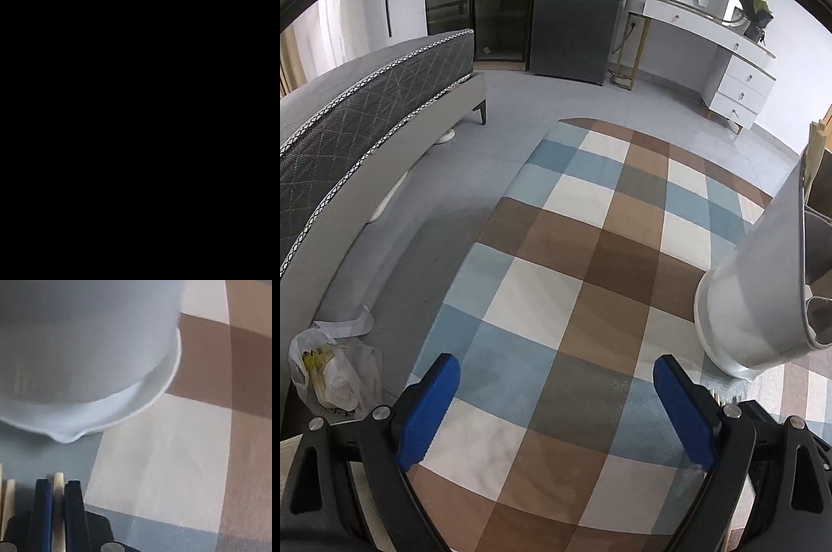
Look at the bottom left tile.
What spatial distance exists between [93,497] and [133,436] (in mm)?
34

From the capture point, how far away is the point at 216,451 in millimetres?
145

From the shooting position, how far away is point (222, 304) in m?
0.196

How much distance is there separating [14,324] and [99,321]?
0.022 meters

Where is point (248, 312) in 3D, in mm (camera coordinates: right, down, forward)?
(83, -70, 196)

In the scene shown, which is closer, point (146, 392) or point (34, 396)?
point (34, 396)

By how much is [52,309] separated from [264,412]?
132 mm

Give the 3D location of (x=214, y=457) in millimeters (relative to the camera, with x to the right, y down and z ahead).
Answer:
(39, 20, 144)

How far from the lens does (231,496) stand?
135 millimetres

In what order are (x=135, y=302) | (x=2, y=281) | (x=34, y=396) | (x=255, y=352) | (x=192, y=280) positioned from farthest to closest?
(x=192, y=280), (x=255, y=352), (x=34, y=396), (x=135, y=302), (x=2, y=281)

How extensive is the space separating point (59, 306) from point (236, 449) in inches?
4.45

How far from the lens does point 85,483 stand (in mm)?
130

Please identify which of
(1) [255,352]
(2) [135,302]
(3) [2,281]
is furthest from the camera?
(1) [255,352]

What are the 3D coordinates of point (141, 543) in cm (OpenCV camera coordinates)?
(0.4, 5.3, 12.1)

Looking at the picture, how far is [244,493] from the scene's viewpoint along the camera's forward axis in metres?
0.137

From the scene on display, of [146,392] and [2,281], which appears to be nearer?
[2,281]

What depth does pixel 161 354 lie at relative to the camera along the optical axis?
0.118m

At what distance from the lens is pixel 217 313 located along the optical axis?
19.1 centimetres

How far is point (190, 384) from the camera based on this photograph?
0.528 ft

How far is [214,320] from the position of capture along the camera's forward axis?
18.7cm

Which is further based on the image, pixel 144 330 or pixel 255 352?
pixel 255 352

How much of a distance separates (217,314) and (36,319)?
0.499 feet

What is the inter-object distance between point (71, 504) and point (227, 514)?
7.3 cm
